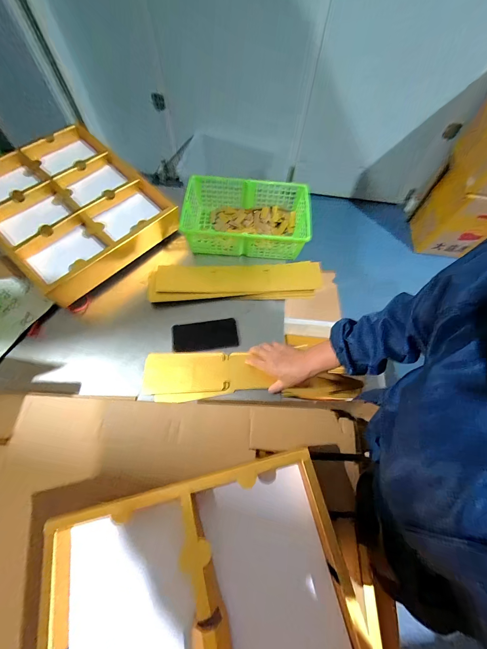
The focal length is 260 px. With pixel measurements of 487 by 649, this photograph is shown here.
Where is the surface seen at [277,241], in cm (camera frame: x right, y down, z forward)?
(8.8, -21.6, 66.8)

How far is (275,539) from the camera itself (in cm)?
43.9

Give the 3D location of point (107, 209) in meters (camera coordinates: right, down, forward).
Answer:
(-0.359, -0.301, 0.673)

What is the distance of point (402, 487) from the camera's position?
0.270 metres

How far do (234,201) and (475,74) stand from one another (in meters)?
1.383

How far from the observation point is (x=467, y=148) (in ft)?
4.038

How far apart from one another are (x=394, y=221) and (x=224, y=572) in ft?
6.490

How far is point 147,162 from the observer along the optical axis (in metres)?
1.681

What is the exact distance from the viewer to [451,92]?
119.5 cm

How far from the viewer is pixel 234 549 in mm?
424

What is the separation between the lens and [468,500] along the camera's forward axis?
0.183 m

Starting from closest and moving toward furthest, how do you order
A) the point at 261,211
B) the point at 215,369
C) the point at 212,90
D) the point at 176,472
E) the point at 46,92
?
the point at 176,472 < the point at 215,369 < the point at 261,211 < the point at 212,90 < the point at 46,92

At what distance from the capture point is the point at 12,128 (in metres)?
1.542

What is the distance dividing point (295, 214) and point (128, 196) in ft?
1.555

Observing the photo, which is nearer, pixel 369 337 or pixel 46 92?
pixel 369 337

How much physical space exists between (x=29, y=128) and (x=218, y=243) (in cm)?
177.8

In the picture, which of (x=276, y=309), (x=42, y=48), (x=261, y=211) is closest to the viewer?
(x=276, y=309)

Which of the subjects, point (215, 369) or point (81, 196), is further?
point (81, 196)

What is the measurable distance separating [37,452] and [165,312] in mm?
371

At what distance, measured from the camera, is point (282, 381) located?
0.533 metres

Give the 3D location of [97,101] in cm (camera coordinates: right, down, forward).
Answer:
(-80.4, -123.0, 141.3)

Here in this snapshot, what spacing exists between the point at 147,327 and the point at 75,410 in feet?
0.819

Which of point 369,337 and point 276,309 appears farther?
point 276,309
